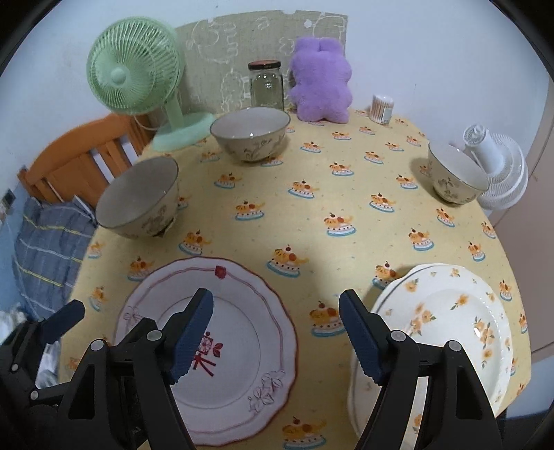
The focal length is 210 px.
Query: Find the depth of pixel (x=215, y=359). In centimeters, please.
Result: ~16.7 cm
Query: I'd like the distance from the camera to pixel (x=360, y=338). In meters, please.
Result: ~0.081 m
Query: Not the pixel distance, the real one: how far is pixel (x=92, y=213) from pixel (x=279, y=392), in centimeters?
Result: ~100.1 cm
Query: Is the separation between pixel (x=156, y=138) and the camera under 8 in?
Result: no
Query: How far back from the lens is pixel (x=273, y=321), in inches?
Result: ~6.5 in
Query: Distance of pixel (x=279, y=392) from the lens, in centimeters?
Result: ~12.9 cm
